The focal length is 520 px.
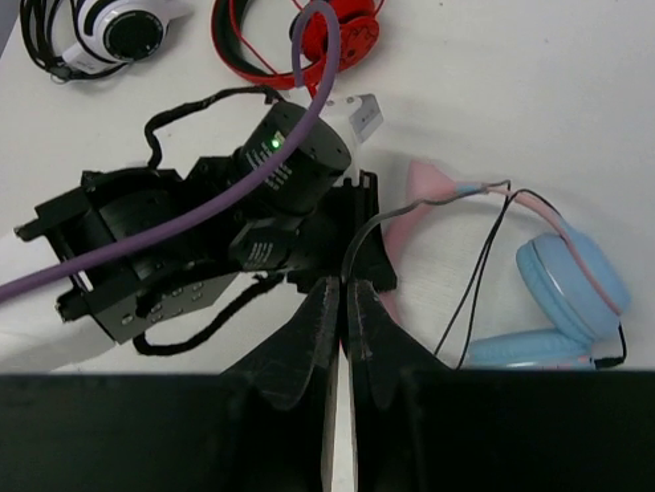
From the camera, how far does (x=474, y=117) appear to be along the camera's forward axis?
1.656ft

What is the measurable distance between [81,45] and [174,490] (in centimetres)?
64.0

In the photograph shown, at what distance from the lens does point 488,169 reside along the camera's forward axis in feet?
1.620

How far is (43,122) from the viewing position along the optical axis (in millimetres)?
646

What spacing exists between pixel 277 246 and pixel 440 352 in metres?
0.223

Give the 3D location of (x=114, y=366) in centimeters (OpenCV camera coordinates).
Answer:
(-22.7, 12.8, 57.0)

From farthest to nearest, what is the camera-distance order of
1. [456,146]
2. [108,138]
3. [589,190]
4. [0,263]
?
[108,138] > [456,146] > [589,190] > [0,263]

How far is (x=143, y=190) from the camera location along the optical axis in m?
0.285

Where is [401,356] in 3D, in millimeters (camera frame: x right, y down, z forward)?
(12, 18, 88)

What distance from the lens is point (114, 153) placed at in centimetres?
61.1

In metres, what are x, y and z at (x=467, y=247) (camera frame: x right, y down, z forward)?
(0.132, 0.001, 0.489)

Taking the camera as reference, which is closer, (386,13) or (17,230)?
(17,230)

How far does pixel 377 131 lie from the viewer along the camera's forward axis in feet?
1.735

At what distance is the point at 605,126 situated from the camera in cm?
47.1

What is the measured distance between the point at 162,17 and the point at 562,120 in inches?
17.17

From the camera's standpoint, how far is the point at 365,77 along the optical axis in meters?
0.541

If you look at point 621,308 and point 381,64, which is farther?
point 381,64

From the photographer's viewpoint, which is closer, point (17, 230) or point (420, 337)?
point (17, 230)

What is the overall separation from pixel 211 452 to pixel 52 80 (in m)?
0.735

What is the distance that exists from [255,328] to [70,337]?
28.7 cm

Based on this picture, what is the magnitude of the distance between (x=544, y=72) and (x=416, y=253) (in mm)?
217

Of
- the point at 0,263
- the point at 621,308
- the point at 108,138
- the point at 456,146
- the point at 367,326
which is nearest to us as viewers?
the point at 367,326

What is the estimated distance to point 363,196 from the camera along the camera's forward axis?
1.306 ft
